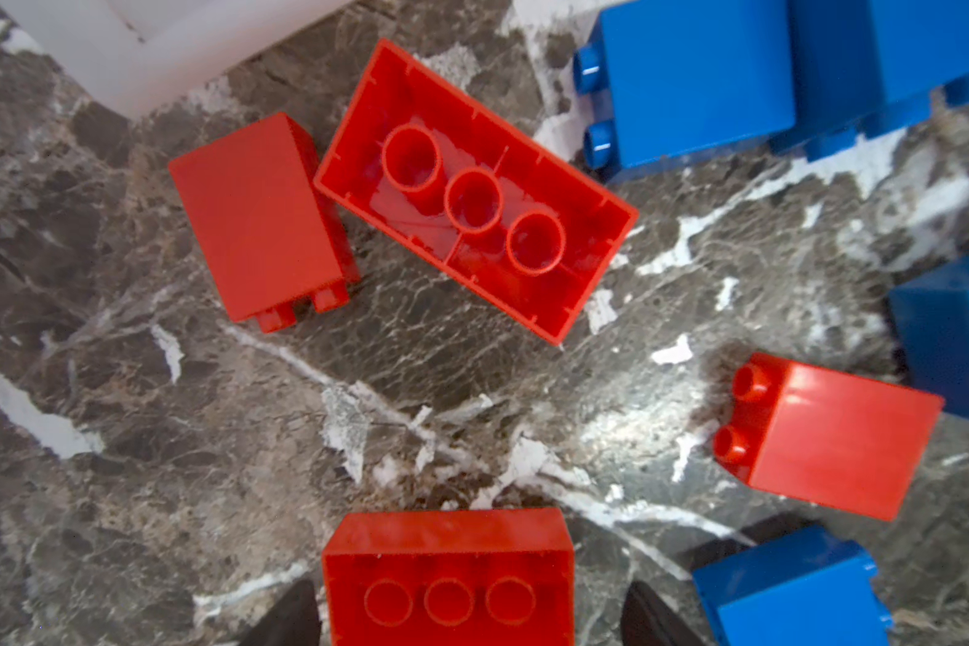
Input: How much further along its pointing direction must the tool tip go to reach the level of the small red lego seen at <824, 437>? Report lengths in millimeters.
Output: 22 millimeters
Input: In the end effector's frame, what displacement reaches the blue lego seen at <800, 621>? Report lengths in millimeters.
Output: right by 90 millimeters, down by 18 millimeters, forward by 8 millimeters
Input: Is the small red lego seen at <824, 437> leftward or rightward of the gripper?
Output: right
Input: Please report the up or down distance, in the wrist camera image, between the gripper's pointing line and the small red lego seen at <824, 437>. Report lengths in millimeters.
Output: up by 28 millimeters
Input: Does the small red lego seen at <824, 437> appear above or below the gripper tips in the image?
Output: above
